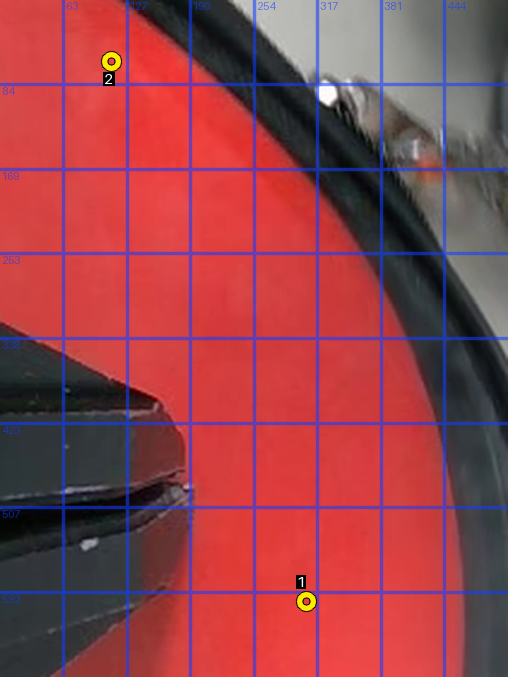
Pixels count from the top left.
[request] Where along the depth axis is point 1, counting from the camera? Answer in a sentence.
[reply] The camera is 11.0 cm from point 1.
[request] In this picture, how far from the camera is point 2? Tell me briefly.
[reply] About 11.5 cm from the camera.
